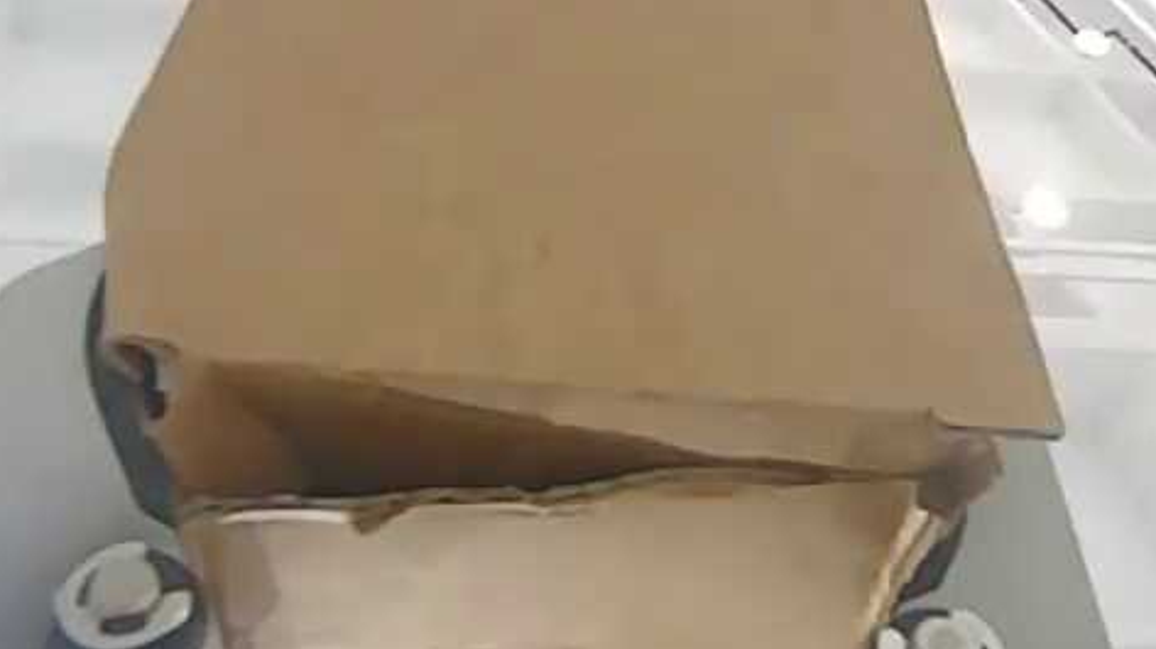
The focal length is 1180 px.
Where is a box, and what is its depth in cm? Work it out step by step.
Position in the image: (569, 297)
Opposite edges: (112, 336), (1038, 347)
Size in pixels = sqrt((1038 - 112)^2 + (347 - 336)^2) = 926 px
True size: about 7.8 cm
Distance = focal length * true size / size in pixels = 1180 * 7.8 / 926 = 9.9 cm
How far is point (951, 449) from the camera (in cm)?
9.7
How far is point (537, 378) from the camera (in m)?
0.095
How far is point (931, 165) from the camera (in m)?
0.113
